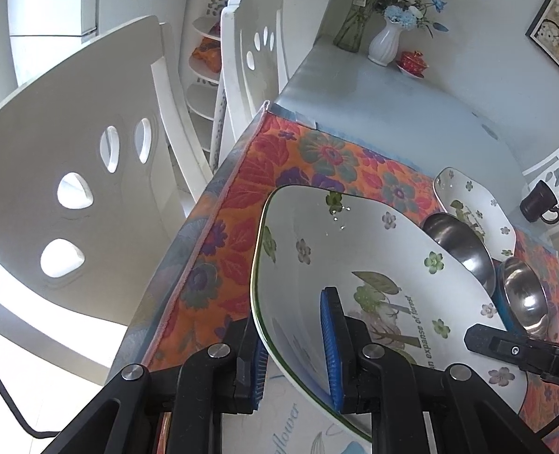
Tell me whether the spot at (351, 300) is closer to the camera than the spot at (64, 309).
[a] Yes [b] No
[a] Yes

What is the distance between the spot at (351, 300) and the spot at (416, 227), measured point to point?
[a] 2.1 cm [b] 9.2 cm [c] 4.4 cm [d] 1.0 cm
[b] 9.2 cm

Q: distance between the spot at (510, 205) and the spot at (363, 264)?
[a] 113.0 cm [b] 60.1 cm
[b] 60.1 cm

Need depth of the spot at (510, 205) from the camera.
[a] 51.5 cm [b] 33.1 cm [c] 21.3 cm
[a] 51.5 cm

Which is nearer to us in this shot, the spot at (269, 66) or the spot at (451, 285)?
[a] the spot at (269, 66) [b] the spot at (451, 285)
[b] the spot at (451, 285)

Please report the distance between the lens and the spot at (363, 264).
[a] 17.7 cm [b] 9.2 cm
[a] 17.7 cm

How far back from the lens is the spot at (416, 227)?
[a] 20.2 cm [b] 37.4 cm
[a] 20.2 cm

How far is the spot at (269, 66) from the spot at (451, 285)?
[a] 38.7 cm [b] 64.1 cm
[b] 64.1 cm

